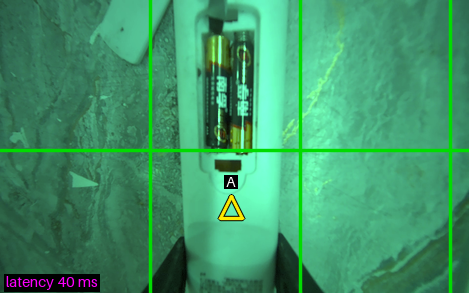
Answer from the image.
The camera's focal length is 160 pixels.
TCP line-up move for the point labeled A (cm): right: 0 and up: 3
